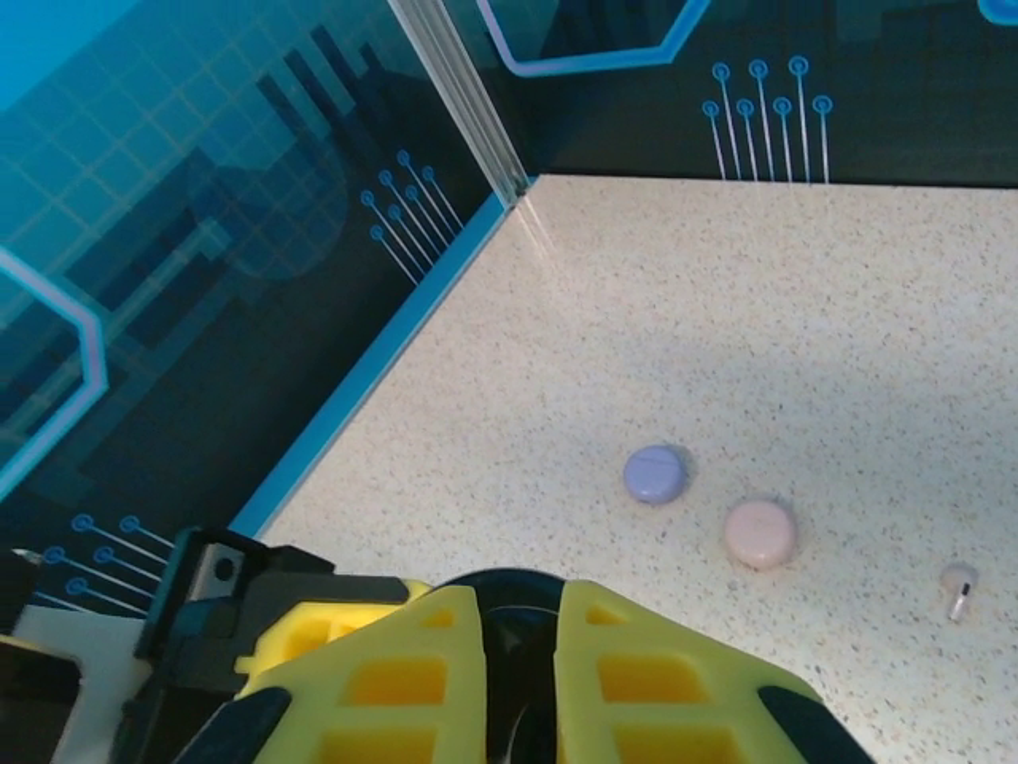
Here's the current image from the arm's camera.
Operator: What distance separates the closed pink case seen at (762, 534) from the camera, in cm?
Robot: 43.2 centimeters
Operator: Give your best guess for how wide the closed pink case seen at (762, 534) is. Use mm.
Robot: 47 millimeters
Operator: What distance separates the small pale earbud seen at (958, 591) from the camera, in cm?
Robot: 37.3 centimeters
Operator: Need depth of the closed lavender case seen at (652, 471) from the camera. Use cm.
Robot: 49.6 centimeters
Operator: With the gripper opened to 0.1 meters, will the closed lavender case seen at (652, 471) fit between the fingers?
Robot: Yes
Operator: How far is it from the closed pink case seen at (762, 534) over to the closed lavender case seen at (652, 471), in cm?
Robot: 9.6 centimeters
